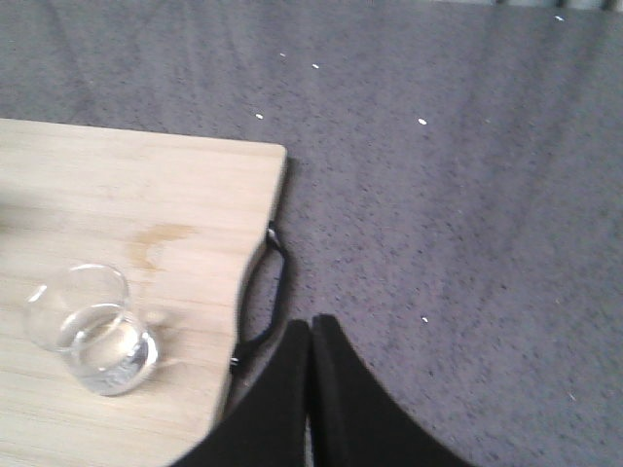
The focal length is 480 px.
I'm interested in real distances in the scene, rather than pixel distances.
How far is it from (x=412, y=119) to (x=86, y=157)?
11.21 inches

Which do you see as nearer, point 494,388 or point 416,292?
point 494,388

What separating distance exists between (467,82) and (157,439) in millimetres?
416

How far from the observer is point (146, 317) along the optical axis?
0.29 m

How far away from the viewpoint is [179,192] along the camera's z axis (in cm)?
36.0

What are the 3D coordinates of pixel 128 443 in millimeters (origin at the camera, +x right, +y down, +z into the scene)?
(-95, 112, 244)

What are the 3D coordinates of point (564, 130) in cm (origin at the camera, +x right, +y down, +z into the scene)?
(22.2, -8.3, 42.9)

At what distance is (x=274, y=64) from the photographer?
0.51m

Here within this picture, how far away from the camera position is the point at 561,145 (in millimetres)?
417

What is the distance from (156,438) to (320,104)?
0.32 m

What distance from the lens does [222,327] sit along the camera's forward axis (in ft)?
0.94

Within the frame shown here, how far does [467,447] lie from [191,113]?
14.14 inches

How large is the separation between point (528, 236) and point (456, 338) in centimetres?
10.5

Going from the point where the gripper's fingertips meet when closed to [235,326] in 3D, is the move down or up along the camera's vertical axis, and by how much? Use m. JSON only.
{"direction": "down", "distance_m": 0.030}

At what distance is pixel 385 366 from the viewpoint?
287mm

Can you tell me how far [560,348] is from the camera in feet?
0.96

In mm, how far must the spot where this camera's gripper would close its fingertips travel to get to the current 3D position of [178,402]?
171

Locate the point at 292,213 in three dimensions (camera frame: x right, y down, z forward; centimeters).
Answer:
(-1.8, -0.8, 36.8)

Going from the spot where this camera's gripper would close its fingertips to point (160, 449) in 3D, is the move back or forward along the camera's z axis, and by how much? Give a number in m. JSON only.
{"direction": "forward", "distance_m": 0.124}

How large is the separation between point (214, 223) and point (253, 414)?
27.5 cm

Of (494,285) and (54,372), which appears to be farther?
(494,285)

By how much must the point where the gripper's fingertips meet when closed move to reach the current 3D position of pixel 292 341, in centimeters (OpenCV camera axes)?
(-0.5, -0.7, -1.8)

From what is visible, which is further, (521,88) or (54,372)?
(521,88)

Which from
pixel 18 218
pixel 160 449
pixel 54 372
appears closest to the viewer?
pixel 160 449

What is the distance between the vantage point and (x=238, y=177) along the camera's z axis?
1.213ft

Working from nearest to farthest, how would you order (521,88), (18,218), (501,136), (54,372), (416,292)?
(54,372), (416,292), (18,218), (501,136), (521,88)

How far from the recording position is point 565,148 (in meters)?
0.41
